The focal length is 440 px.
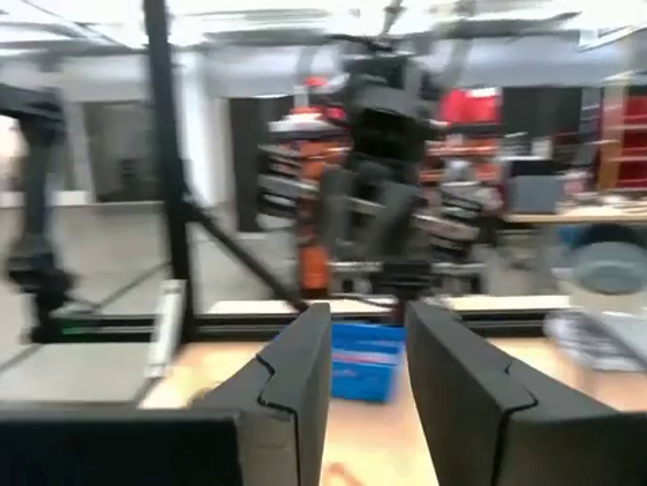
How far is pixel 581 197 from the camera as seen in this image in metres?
2.445

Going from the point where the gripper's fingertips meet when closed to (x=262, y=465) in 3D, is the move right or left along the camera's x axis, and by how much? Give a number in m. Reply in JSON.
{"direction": "left", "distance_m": 0.016}

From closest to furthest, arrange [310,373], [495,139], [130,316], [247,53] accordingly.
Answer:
[310,373], [130,316], [495,139], [247,53]

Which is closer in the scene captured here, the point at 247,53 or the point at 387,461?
the point at 387,461

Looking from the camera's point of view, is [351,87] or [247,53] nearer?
[351,87]

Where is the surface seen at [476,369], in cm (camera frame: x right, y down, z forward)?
(2.4, 2.0, 6.9)

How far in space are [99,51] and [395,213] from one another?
538.6 centimetres

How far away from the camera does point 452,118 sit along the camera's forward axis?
2.163 meters

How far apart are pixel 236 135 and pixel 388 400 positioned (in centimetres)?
405.7

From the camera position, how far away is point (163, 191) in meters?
0.655

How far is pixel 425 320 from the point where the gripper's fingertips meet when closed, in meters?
0.020

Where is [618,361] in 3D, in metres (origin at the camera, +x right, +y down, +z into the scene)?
(0.401, 0.161, 0.587)

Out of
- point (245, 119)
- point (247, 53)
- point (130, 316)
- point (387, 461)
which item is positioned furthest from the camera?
point (247, 53)

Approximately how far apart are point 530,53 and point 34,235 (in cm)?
496.9

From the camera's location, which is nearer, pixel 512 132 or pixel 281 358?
pixel 281 358

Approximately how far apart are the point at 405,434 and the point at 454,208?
26.4 cm

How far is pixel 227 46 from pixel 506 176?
3608mm

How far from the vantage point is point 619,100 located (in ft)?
12.816

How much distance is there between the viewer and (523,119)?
4.357 m

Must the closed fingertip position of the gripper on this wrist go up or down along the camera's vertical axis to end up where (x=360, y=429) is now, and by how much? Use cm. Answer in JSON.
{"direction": "down", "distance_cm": 19.0}

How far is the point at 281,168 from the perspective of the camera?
360mm

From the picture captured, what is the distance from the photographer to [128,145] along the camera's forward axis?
4858 millimetres

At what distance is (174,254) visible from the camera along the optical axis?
677 mm

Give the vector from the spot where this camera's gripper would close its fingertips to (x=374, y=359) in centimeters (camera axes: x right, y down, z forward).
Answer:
(6.1, 14.6, 50.7)

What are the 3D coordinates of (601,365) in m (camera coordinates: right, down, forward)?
(0.381, 0.167, 0.591)

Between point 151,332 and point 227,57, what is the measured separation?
4.555 metres

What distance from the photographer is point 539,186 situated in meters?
2.121
